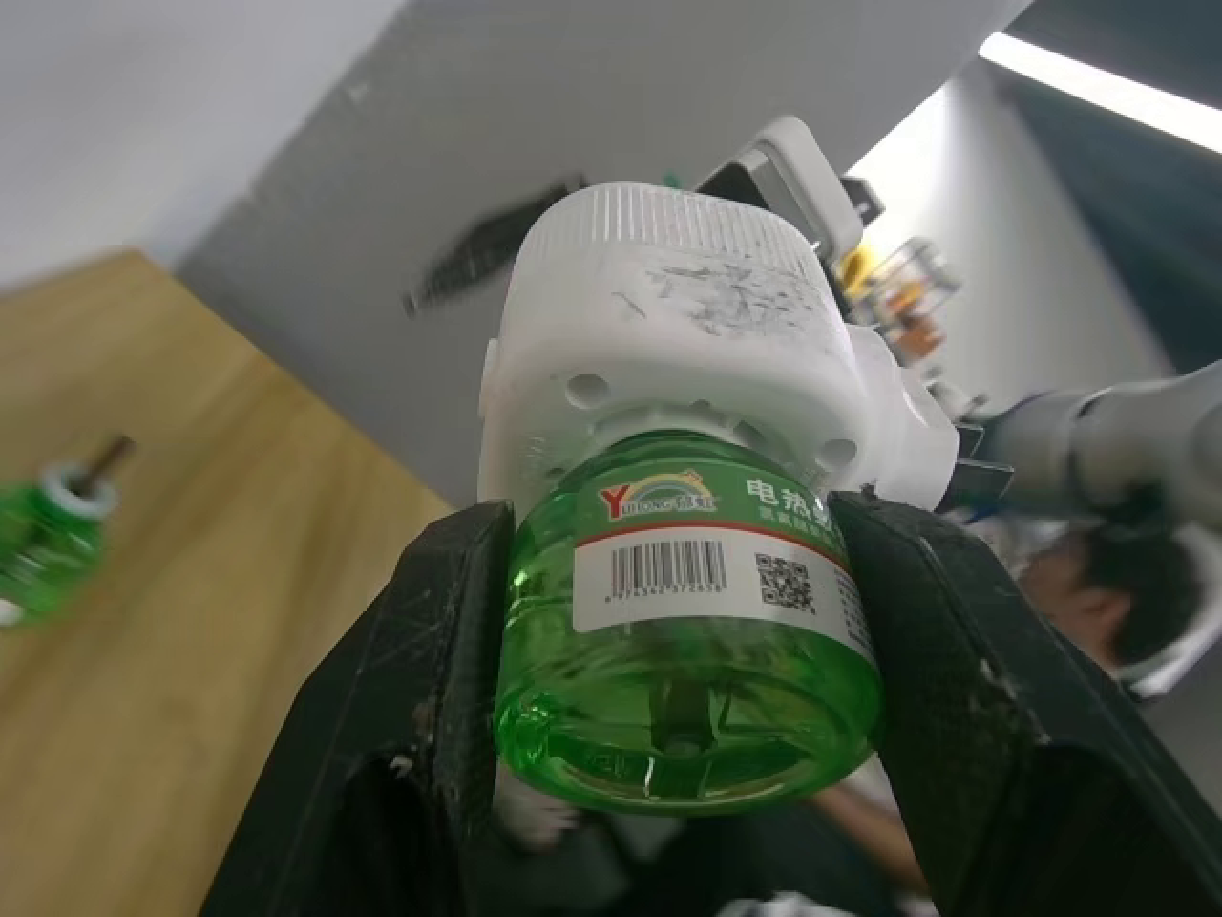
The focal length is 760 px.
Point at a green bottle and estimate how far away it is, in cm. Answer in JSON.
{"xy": [690, 673], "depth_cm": 6.6}
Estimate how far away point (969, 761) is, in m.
0.06
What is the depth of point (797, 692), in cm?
6.9
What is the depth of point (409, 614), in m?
0.07
